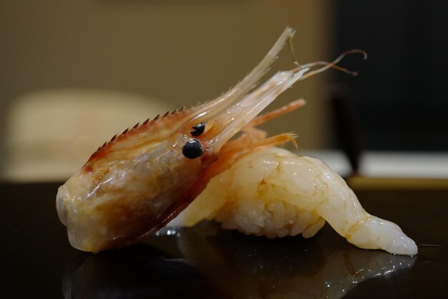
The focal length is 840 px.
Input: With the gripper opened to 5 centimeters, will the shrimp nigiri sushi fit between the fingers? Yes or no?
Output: Yes.
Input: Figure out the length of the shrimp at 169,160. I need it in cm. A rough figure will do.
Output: Around 10 centimeters.
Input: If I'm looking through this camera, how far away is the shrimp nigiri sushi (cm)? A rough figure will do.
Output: Around 25 centimeters.
